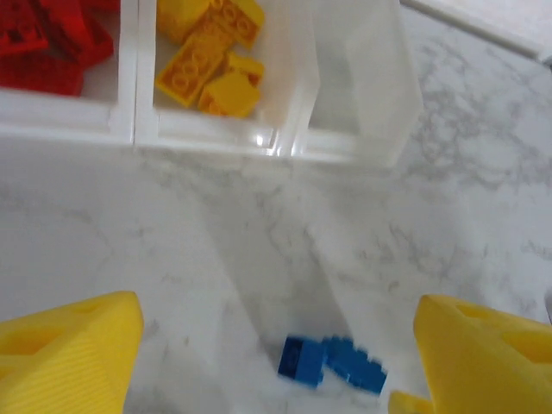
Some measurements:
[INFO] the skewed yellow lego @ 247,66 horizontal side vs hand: left
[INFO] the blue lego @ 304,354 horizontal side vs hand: right
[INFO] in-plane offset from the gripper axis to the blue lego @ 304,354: 0.019 m right, then 0.142 m down
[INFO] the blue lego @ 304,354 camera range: 0.245 m
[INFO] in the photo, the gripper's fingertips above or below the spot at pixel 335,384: above
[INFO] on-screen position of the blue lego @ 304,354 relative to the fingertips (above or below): below
